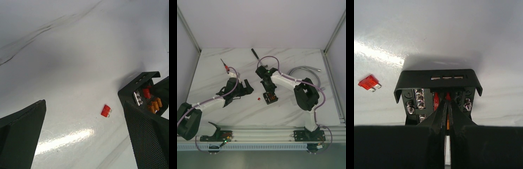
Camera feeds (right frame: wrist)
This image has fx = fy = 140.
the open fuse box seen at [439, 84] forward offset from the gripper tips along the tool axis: 0.008 m
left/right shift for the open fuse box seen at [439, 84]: 0.006 m left
